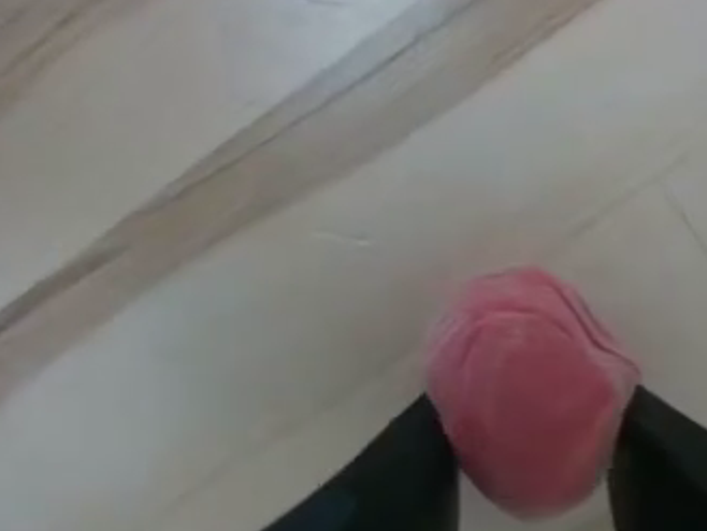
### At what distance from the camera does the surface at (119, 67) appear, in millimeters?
Around 118mm.

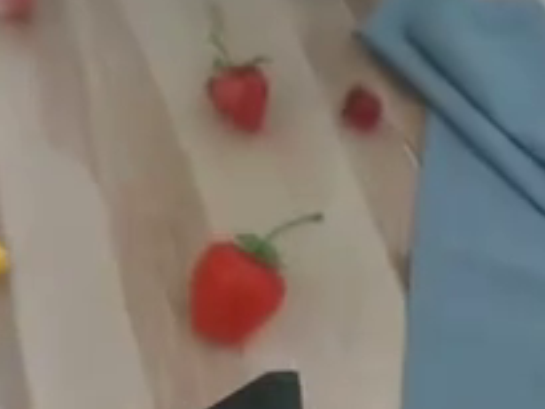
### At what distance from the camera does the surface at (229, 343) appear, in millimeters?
Around 397mm.

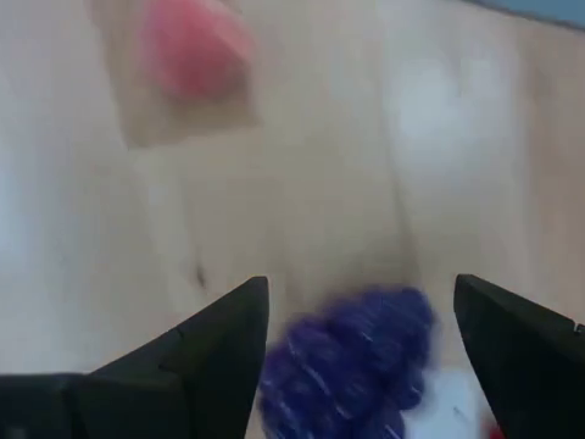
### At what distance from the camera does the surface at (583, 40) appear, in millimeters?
Around 128mm.

